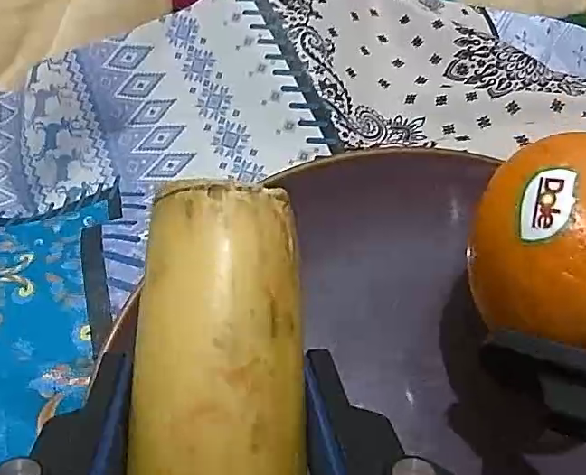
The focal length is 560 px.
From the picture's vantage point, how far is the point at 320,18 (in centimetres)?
29.0

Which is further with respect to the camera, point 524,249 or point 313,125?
point 313,125

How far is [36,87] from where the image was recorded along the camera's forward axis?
0.865 feet

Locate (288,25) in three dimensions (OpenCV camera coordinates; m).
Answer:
(0.000, -0.111, 0.279)

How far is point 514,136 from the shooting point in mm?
234

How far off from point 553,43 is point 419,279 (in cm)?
34.0

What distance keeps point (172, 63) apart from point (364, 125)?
110 mm

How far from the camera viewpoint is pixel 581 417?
101 mm

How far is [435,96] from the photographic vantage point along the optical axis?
283mm

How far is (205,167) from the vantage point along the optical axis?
0.908 ft

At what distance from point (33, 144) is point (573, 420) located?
273mm

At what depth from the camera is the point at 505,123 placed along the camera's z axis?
25.3 centimetres

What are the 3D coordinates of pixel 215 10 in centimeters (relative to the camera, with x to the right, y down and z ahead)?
(-4.0, -12.5, 28.5)

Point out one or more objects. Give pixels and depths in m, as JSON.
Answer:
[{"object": "banana", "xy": [217, 440], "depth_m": 0.089}]

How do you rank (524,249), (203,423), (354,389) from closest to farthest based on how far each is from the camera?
(203,423) → (524,249) → (354,389)

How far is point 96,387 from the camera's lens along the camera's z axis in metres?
0.098

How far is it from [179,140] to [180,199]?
182mm

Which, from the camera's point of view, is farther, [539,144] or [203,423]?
[539,144]
